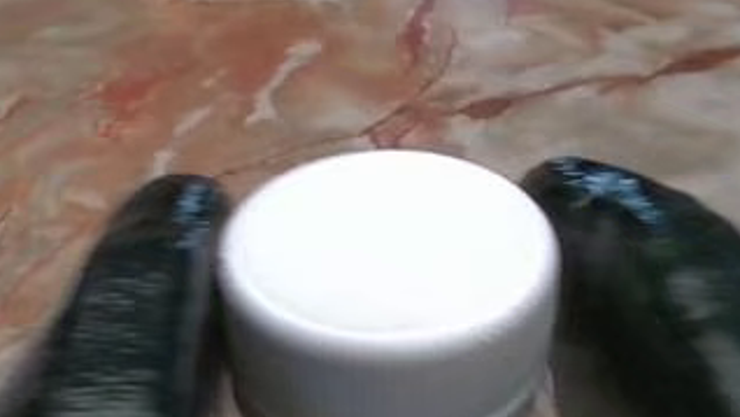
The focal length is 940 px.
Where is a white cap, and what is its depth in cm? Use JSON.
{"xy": [389, 276], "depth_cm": 7.5}
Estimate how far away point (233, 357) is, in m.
0.077
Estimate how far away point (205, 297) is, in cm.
7.4
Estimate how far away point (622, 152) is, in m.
0.324
